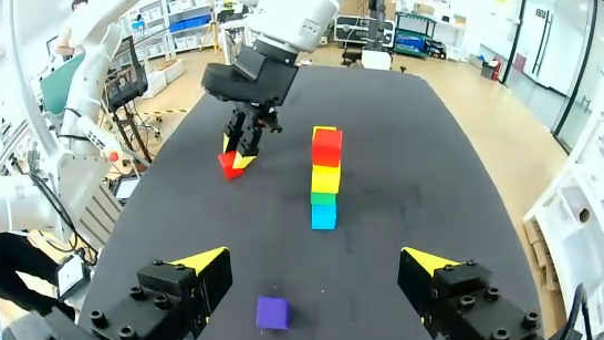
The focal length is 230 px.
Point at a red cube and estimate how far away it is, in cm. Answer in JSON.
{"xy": [327, 138], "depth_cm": 24.7}
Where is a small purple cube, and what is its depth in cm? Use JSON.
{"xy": [273, 309], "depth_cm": 19.7}
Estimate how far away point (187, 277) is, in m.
0.062
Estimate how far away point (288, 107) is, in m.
0.527
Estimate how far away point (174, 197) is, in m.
0.329
